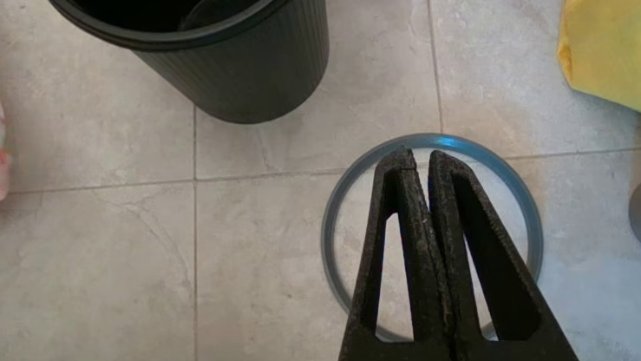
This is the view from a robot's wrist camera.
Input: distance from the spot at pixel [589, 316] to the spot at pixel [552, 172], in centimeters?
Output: 17.3 cm.
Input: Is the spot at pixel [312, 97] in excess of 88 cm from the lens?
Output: No.
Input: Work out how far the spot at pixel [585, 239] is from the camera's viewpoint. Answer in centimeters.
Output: 62.3 cm.
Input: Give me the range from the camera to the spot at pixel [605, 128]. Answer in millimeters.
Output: 647 mm.
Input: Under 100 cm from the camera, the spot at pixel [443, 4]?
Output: Yes.
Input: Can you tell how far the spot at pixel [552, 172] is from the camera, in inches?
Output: 25.4 in.
